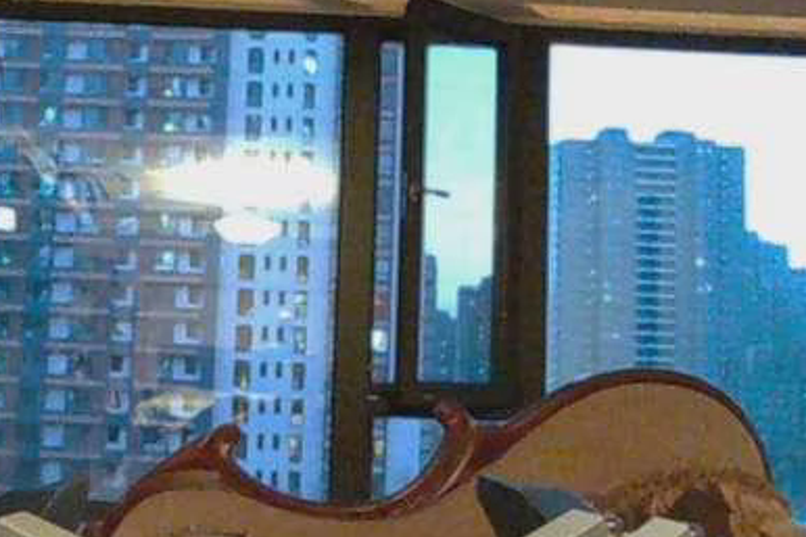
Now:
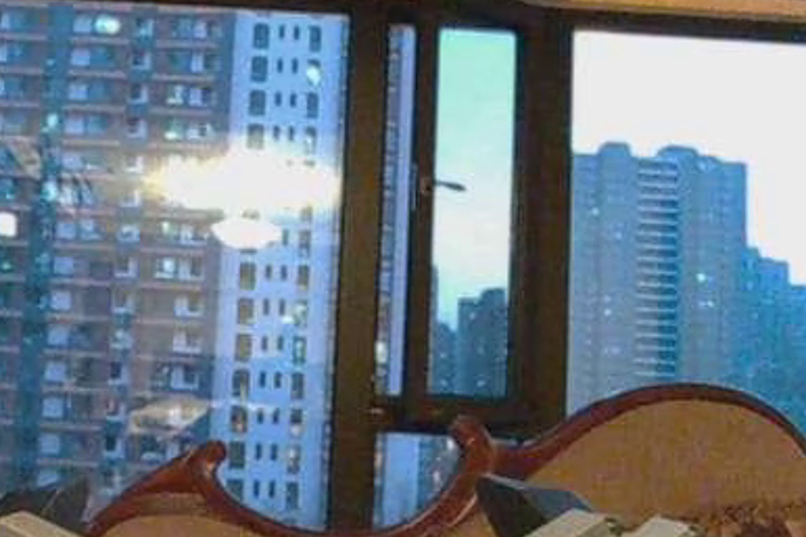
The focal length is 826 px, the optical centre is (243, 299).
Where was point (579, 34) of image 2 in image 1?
[557, 49]
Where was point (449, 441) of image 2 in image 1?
[436, 423]
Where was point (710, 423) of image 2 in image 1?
[663, 403]
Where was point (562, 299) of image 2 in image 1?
[540, 292]
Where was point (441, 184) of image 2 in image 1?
[429, 192]
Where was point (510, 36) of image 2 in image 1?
[492, 52]
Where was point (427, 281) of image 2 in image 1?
[417, 274]
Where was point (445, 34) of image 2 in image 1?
[432, 51]
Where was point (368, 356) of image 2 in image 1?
[365, 345]
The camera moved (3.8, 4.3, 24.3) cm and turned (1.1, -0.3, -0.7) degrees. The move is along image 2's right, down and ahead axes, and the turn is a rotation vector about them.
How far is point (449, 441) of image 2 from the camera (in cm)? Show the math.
In image 1: (436, 423)
Lens distortion: small
Without the rotation = (436, 423) rotated by (-1.1, 0.3, 0.7) degrees = (440, 442)
Parallax in x = 440 - 449 = -9 px, too small to triangulate
Depth ≈ 248.9 cm
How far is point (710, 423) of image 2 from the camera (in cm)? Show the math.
In image 1: (663, 403)
Lens distortion: small
Without the rotation = (663, 403) rotated by (-1.1, 0.3, 0.7) degrees = (668, 425)
Parallax in x = 668 - 710 = -42 px
Pixels from centre = 668 - 243 = 425 px
Depth = (focal length × move right - pixels from centre × move ahead) / parallax = (826 × 3.8 - 425 × 24.3) / (-42) = (3138.8 - 10327.5) / (-42) = -7188.7 / (-42) = 171.2 cm
